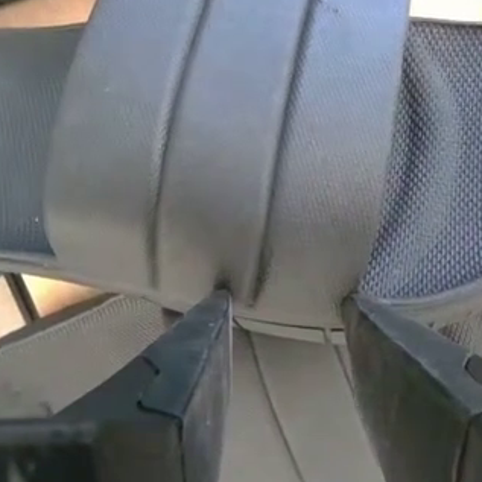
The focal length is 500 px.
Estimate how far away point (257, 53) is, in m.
0.121
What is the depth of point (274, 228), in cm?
11.8
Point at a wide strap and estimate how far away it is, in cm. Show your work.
Position in the image: (221, 140)
Edge pixels: (63, 103), (388, 149)
Apparent size = √((388 − 63)² + (149 − 103)²) = 328 px
True size ≈ 8.0 cm
Depth = focal length × true size ÷ apparent size = 500 × 8.0 ÷ 328 = 12.2 cm
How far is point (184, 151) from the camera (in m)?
0.119
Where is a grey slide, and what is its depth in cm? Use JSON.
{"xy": [279, 143], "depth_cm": 11.7}
